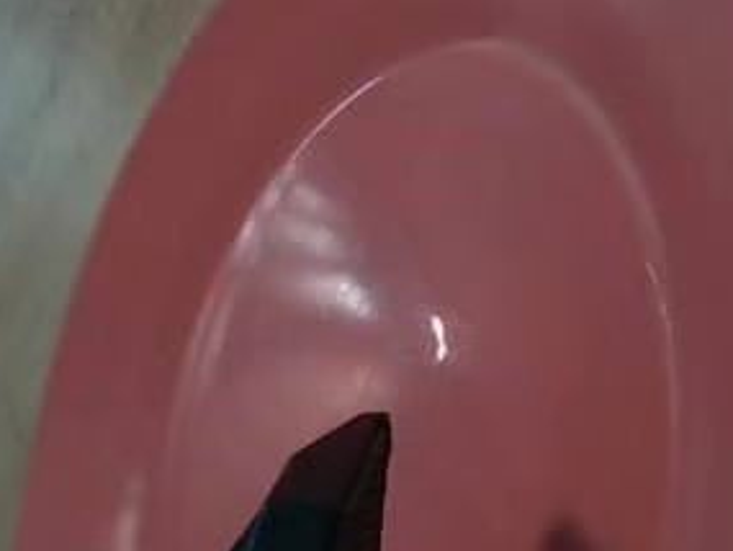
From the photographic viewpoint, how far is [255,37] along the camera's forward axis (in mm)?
199

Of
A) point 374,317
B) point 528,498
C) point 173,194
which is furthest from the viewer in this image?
point 173,194

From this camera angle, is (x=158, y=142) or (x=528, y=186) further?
(x=158, y=142)

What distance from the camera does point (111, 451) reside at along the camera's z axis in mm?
219

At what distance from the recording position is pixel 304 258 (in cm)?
19.0

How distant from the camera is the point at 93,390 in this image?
223 millimetres

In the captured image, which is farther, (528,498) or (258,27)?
(258,27)

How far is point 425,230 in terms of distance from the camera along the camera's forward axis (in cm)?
15.9

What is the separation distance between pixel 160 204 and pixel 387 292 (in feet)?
0.241

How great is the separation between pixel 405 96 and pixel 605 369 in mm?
69

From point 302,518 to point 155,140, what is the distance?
0.486 ft

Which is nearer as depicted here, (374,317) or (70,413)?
(374,317)

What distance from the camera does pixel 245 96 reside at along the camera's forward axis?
8.04 inches

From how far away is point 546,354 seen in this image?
0.425ft

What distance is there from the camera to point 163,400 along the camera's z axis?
0.701 feet

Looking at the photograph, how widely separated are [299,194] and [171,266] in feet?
0.125

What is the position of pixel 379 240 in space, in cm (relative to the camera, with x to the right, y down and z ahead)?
(0.2, -0.6, 17.0)

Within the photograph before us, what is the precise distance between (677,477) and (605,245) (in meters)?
0.033

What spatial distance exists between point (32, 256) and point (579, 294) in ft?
0.841

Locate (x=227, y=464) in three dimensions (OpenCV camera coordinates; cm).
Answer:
(-2.5, 3.5, 19.5)

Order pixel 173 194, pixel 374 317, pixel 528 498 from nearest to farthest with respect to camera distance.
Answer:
pixel 528 498 → pixel 374 317 → pixel 173 194

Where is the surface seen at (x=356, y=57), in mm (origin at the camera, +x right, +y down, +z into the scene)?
(-2, -37, 183)

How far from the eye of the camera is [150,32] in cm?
31.6
